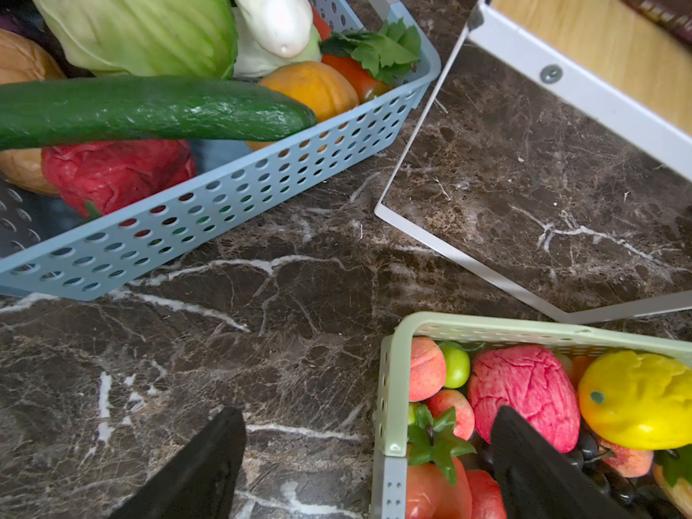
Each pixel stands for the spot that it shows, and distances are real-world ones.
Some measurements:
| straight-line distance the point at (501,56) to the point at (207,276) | 219 mm. |
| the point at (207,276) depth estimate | 225 mm. |
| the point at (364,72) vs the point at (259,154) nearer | The point at (259,154). |
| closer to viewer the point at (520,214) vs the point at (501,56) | The point at (501,56). |
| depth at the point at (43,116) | 150 mm. |
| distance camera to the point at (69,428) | 190 mm. |
